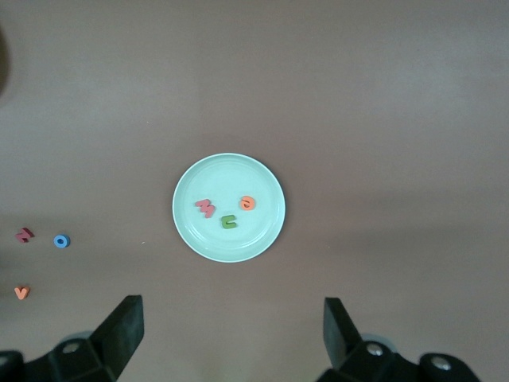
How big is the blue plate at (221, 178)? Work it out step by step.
True span: about 19.8 cm
Edge pixels: (189, 168), (268, 247)
Apparent span = sqrt((268 - 189)^2 + (247 - 168)^2) = 112 px
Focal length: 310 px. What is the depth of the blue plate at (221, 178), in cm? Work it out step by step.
Distance = focal length * true span / apparent span = 310 * 19.8 / 112 = 54.8 cm
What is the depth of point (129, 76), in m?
0.52
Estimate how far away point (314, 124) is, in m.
0.54
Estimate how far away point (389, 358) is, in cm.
10.0
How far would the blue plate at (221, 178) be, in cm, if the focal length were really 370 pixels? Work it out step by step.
Distance = focal length * true span / apparent span = 370 * 19.8 / 112 = 65.4 cm
